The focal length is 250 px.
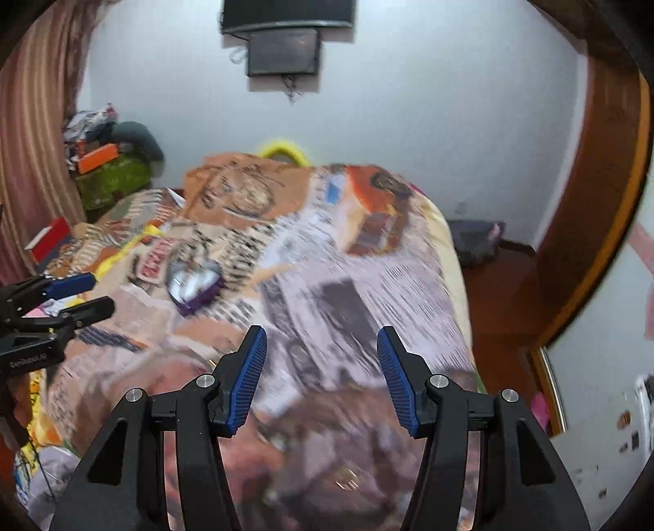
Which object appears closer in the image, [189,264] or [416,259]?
[189,264]

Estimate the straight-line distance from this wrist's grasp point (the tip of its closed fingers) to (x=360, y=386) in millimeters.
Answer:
146

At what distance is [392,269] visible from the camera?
41.9 centimetres

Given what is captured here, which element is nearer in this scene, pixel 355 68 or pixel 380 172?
pixel 380 172

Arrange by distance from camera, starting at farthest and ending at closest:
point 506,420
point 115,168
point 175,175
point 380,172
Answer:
point 175,175 > point 115,168 > point 380,172 > point 506,420

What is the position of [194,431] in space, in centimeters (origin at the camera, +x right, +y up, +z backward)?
(-3.4, -4.3, -5.2)

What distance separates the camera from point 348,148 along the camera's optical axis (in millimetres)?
1353

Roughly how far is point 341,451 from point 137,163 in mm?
1912

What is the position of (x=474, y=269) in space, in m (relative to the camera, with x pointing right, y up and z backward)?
(0.998, 0.005, -1.406)

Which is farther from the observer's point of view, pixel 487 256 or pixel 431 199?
pixel 431 199

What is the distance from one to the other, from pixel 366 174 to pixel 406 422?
0.82m

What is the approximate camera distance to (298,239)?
0.49m

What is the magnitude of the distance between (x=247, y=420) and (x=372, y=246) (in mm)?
433

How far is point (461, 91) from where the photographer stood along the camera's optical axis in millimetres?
1002

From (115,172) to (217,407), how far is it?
5.758 ft

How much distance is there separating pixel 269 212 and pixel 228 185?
0.15 m

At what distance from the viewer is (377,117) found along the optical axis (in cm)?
120.8

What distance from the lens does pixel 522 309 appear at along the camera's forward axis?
1.17m

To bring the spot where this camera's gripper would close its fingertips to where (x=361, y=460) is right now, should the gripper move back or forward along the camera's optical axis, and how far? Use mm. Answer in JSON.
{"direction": "forward", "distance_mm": 51}

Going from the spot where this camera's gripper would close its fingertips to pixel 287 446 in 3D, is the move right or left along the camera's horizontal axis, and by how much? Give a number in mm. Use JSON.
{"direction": "left", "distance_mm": 27}

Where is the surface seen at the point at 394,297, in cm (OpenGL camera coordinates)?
(11.4, -4.2, -36.9)

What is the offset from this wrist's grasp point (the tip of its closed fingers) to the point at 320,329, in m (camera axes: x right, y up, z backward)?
(0.001, -0.037, -0.175)

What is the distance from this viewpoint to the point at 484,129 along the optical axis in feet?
3.67

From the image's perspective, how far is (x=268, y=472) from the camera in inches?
5.63

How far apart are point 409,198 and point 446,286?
35.4cm

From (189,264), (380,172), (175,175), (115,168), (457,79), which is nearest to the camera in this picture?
(189,264)

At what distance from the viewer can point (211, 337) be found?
0.27 m
